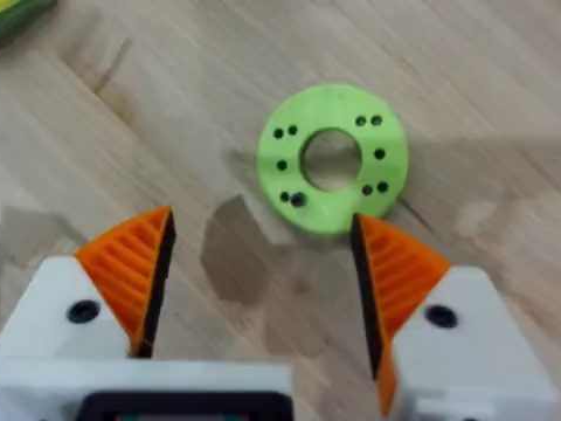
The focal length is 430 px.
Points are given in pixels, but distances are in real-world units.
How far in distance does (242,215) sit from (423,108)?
5.17 inches

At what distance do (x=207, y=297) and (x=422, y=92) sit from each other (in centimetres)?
19.1

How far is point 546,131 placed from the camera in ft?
0.85

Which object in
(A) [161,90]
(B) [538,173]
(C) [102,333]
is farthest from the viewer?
(A) [161,90]

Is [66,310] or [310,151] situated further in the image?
[310,151]

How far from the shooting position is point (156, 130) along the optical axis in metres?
0.29

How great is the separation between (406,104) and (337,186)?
65 mm

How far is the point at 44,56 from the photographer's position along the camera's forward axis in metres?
0.30

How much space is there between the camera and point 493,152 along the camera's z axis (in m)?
0.26

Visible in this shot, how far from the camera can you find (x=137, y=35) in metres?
0.29

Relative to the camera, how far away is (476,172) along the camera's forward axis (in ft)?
0.87

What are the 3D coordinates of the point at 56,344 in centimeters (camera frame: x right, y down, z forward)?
(-6.8, 4.1, 12.6)

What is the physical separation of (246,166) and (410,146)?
0.341 feet

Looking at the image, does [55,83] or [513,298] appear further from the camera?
[55,83]

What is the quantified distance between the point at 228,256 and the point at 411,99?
6.03 inches

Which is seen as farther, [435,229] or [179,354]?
[179,354]

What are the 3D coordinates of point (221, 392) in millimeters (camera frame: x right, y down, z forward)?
(-15, 45, 105)

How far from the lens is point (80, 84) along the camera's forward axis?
29.7 cm

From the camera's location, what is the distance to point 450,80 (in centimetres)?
26.4

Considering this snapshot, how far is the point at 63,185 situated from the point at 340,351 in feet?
0.74

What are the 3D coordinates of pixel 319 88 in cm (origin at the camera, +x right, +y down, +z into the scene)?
(2.3, -7.3, 25.6)

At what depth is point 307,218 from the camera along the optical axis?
0.849 ft

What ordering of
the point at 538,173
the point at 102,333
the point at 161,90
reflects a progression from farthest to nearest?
1. the point at 161,90
2. the point at 538,173
3. the point at 102,333
